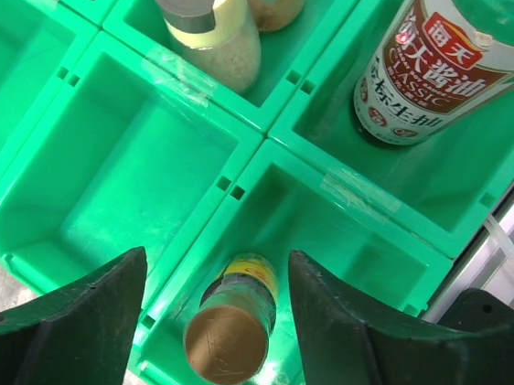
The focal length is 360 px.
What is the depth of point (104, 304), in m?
0.104
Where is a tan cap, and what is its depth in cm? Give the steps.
Pixel: (226, 340)
Opposite edges: (192, 320), (258, 370)
Apparent size = sqrt((258 - 192)^2 + (370 - 320)^2) = 83 px
True size: about 2.9 cm
Depth = focal length * true size / apparent size = 360 * 2.9 / 83 = 12.6 cm
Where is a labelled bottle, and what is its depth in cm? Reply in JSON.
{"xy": [442, 61], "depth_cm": 13.8}
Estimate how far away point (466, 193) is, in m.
0.199
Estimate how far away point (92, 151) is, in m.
0.268
